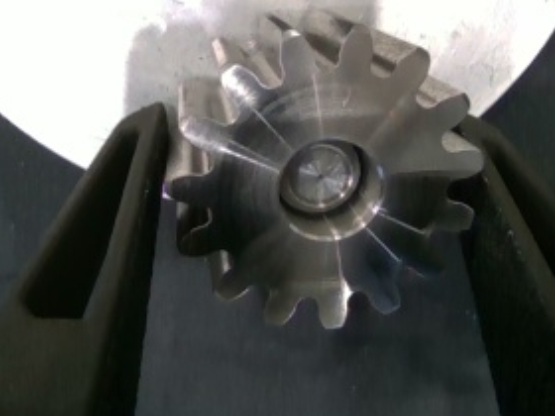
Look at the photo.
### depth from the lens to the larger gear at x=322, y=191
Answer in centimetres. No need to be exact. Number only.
11

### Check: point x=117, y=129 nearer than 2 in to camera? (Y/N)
N

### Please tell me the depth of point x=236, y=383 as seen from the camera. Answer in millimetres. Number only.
161

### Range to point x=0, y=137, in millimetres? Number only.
128

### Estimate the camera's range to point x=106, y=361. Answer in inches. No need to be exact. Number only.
3

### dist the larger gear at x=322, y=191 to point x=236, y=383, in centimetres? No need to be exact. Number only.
7

